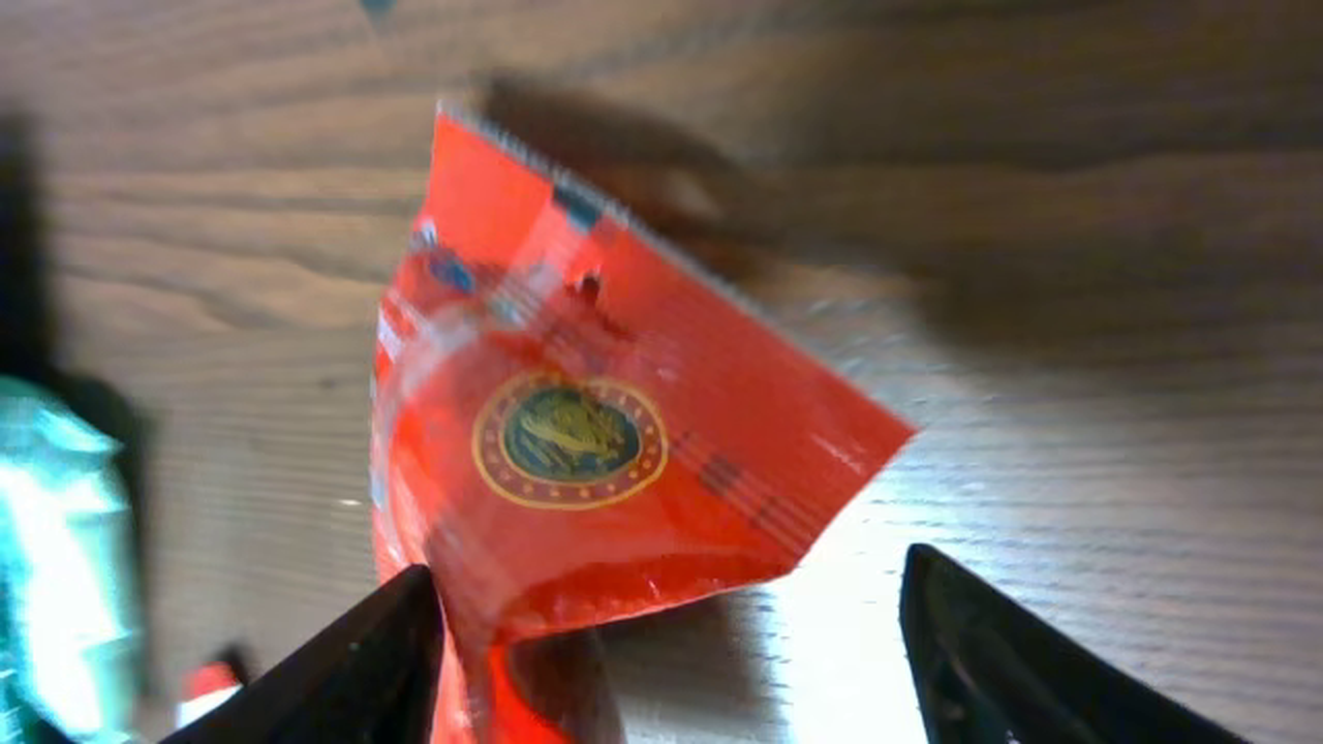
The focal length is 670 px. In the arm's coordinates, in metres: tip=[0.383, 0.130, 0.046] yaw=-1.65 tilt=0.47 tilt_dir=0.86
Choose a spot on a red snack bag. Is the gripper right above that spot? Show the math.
Red snack bag: pixel (627, 453)
Going straight down, the gripper lands at: (756, 492)
Offset right in the picture ≈ -0.006 m
Offset up in the picture ≈ 0.022 m
Picture right, in the arm's axes = (cos(yaw), sin(yaw)) = (cos(-1.65), sin(-1.65)) = (-0.079, -0.997)
Picture up, in the arm's axes = (-sin(yaw), cos(yaw)) = (0.997, -0.079)
Move = offset right × picture right + offset up × picture up = -0.006 × (-0.079, -0.997) + 0.022 × (0.997, -0.079) = (0.022, 0.004) m
New position = tip + move = (0.383, 0.130) + (0.022, 0.004) = (0.405, 0.134) m
Length of the move = √(0.022² + 0.004²) = 0.022 m
Lined up (within 0.02 m)? 0.022 ≥ 0.02, so no
